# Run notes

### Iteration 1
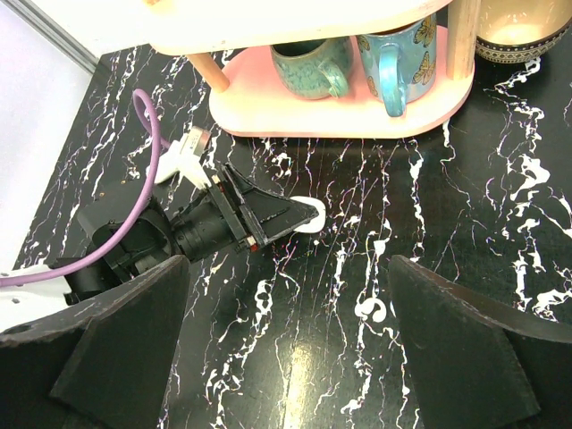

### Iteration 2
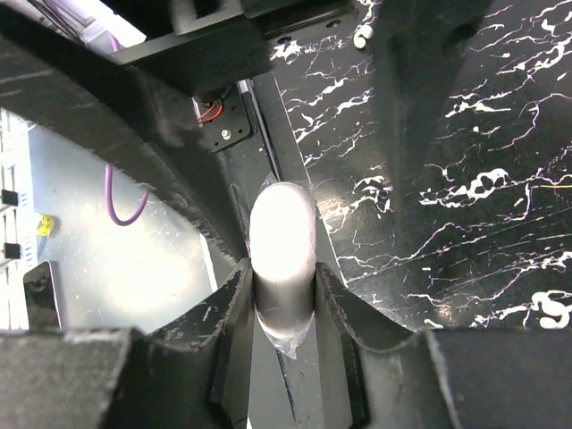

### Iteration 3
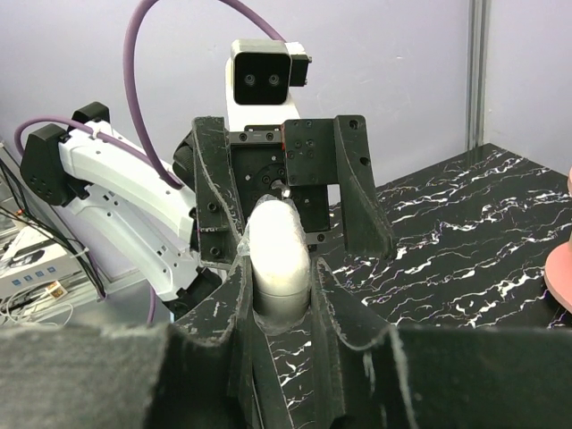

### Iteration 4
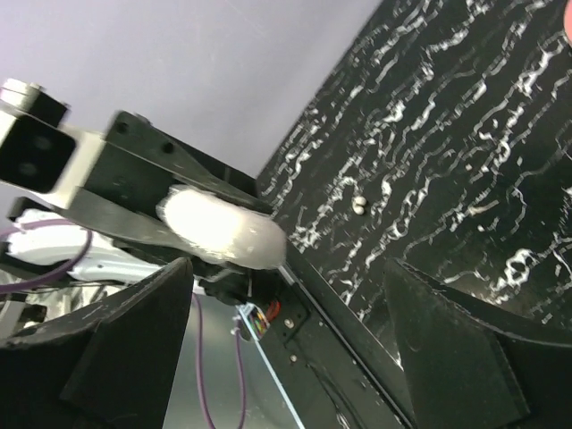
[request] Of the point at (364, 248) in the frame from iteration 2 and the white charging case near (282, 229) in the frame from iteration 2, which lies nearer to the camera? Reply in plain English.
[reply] Closer: the white charging case near (282, 229) in the frame from iteration 2
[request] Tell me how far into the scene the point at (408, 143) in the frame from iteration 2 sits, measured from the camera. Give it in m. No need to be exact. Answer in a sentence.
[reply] It's 0.11 m away.
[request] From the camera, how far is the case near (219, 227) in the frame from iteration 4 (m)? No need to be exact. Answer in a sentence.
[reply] It's 0.16 m away.
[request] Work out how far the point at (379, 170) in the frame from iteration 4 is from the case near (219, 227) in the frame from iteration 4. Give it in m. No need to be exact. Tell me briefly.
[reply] Estimated: 0.46 m.
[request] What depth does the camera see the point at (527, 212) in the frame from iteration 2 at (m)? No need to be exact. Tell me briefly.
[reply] Maybe 0.35 m.
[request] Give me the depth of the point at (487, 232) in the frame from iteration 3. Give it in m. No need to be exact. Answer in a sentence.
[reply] It's roughly 0.66 m from the lens.
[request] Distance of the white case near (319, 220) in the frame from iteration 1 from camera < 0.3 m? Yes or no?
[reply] No.
